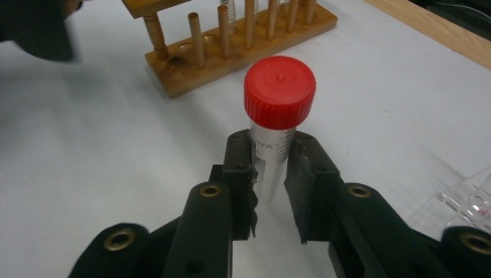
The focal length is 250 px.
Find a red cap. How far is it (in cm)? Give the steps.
Location: (280, 79)
Opposite edges: (280, 56), (280, 129)
Apparent size = 129 − 56 = 73 px
True size ≈ 1.8 cm
Distance = focal length × true size / apparent size = 250 × 1.8 / 73 = 6.2 cm
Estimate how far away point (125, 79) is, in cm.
28.4
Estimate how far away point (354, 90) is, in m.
0.273
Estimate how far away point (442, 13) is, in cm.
145.5
